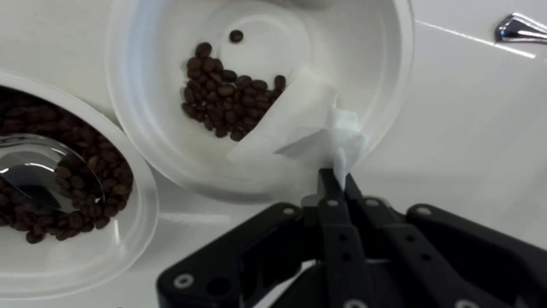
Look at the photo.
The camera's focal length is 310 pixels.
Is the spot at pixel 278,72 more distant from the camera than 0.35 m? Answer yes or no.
No

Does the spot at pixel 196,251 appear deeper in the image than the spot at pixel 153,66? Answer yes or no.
No

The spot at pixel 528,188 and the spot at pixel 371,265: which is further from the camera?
The spot at pixel 528,188

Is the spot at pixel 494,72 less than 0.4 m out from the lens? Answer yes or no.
Yes

